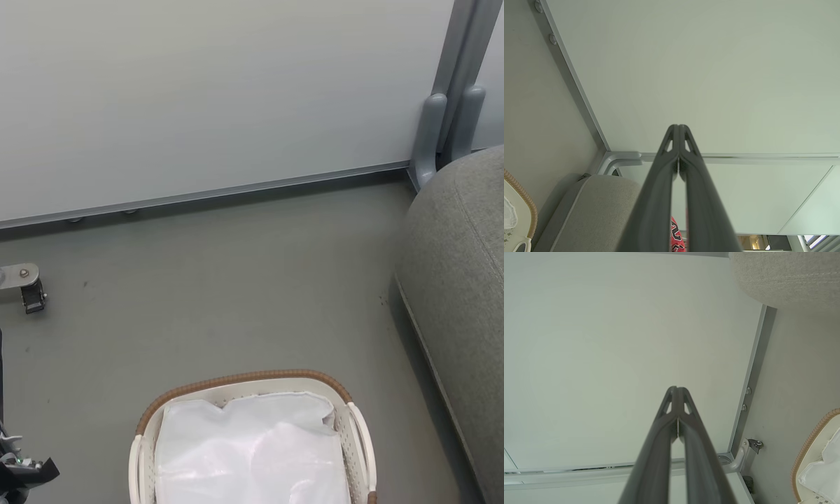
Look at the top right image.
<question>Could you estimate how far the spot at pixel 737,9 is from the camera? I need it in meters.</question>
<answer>0.502</answer>
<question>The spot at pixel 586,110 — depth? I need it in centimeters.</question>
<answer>74.3</answer>
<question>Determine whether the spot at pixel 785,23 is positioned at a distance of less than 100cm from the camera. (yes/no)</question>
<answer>Yes</answer>
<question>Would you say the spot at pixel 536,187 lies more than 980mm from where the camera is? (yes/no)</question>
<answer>No</answer>
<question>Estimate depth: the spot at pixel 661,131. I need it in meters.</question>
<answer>0.787</answer>
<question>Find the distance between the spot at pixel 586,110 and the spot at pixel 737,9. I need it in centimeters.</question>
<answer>67.3</answer>
